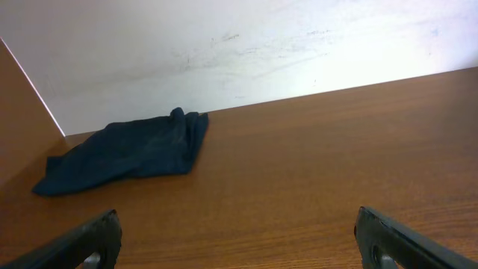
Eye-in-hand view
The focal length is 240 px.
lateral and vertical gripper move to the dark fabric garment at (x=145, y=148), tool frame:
left: 18.6 cm; down: 15.9 cm
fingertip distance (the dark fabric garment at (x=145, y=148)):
42.1 cm
